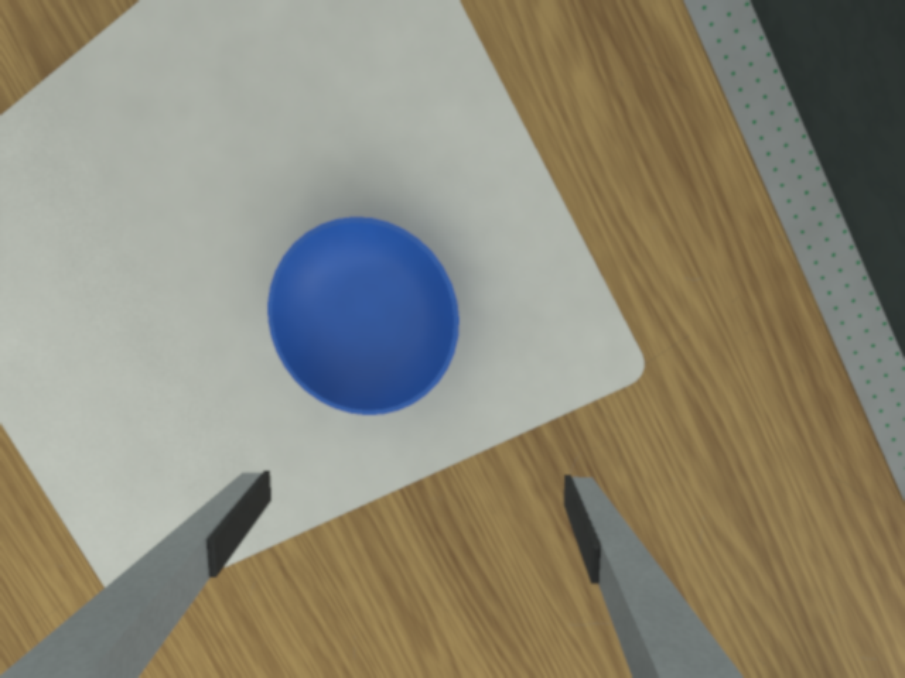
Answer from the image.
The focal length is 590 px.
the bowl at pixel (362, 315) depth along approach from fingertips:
0.231 m
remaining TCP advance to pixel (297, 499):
0.245 m
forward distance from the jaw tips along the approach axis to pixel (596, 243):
0.213 m
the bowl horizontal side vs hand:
left
